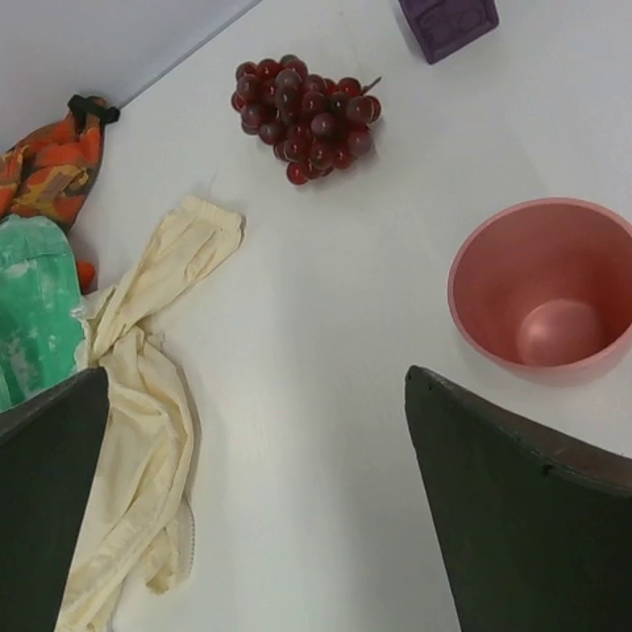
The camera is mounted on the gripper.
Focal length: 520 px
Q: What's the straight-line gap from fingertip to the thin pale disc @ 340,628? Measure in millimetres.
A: This photo doesn't show any thin pale disc.
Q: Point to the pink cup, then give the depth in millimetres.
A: 549,283, 280 millimetres
